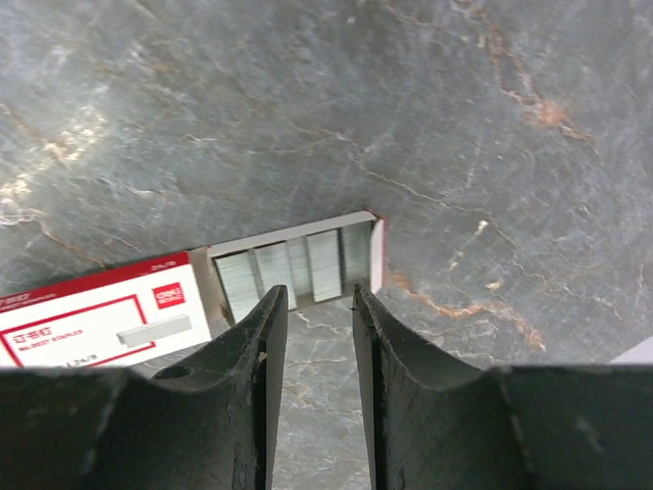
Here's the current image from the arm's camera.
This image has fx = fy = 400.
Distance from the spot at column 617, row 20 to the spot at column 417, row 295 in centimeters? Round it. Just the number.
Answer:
14
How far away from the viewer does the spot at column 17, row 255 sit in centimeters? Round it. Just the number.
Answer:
14
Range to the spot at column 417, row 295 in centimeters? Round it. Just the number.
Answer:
21
